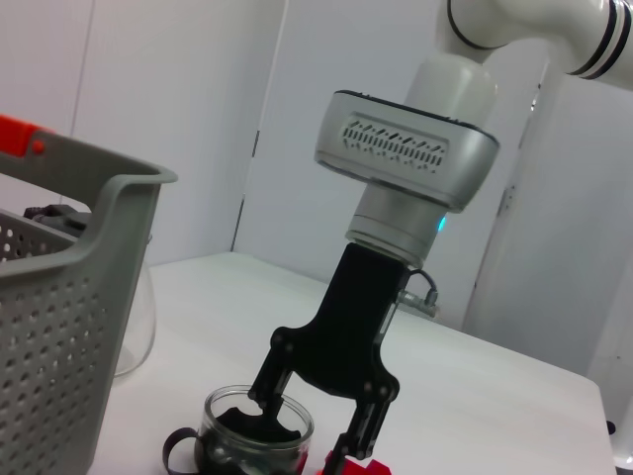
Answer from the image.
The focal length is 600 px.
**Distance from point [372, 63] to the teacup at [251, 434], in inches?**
Roughly 25.9 inches.

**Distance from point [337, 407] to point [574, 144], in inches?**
Roughly 21.5 inches.

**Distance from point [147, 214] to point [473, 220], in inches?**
Roughly 26.0 inches.

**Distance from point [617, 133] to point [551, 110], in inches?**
Roughly 3.7 inches.

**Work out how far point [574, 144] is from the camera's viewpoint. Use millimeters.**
Roughly 858 millimeters.

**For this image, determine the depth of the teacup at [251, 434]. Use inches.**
Close to 16.0 inches.

